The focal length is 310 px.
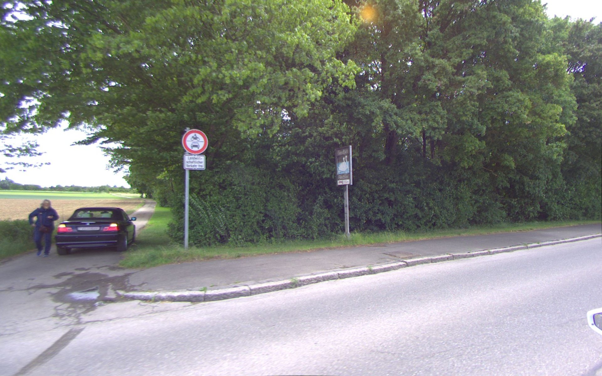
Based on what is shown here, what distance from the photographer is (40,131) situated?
12.1 meters

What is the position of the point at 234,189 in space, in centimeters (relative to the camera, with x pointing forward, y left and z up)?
(1049, 234, 3)

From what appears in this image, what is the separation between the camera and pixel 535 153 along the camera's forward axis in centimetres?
1439

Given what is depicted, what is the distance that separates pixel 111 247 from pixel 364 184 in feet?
30.5

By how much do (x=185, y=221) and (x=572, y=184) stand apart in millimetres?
22569

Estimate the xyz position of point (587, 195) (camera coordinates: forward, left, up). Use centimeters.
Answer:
(2041, -1880, -35)

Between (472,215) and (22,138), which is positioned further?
(472,215)

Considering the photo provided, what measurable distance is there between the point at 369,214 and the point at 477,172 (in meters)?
6.16

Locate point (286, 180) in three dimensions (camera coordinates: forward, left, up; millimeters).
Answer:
(11150, 608, 352)

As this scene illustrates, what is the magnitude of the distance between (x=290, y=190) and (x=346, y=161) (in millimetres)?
3067

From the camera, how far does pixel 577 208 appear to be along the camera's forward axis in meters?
20.6

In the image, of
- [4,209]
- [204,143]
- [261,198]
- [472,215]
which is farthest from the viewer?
[4,209]

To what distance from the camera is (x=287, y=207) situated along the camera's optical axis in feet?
37.5

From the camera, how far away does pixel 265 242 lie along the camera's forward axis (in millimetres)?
10157

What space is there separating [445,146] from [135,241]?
1289 centimetres

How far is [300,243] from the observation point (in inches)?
375

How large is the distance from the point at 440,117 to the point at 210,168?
26.2ft

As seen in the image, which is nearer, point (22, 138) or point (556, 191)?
point (22, 138)

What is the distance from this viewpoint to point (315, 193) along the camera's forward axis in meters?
13.1

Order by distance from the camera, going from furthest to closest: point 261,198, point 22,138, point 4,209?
point 4,209 > point 22,138 > point 261,198

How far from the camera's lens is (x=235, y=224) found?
10407 mm

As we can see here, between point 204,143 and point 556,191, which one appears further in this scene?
point 556,191

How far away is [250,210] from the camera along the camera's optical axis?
10.7m
